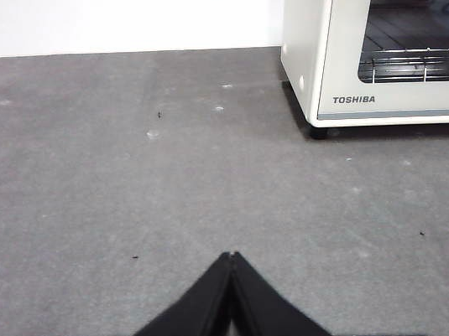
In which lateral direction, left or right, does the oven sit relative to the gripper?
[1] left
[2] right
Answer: [2] right
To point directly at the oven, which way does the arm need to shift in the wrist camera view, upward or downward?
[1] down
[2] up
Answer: [2] up
